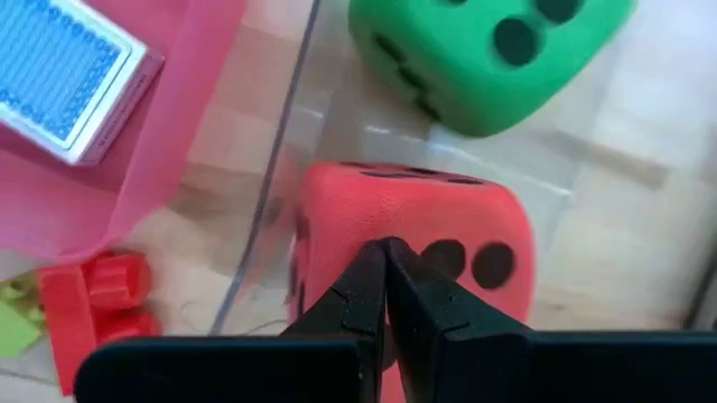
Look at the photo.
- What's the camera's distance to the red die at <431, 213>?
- approximately 12 cm
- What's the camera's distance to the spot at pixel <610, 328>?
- approximately 23 cm
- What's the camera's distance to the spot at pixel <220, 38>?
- approximately 19 cm
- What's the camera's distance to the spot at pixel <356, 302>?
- approximately 7 cm
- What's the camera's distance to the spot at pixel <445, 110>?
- approximately 16 cm
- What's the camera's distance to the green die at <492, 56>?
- approximately 12 cm
